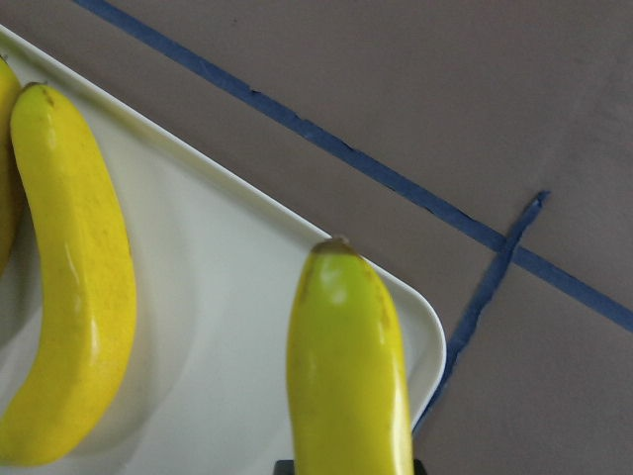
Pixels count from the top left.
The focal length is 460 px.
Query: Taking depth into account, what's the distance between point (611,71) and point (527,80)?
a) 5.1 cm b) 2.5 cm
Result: a
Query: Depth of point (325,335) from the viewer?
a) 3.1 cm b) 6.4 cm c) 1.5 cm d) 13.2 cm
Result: d
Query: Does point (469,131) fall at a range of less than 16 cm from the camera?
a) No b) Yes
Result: a
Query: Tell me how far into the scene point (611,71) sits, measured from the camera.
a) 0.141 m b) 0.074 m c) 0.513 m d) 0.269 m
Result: d
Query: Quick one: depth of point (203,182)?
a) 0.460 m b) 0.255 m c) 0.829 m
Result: b
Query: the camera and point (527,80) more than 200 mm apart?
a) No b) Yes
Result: b
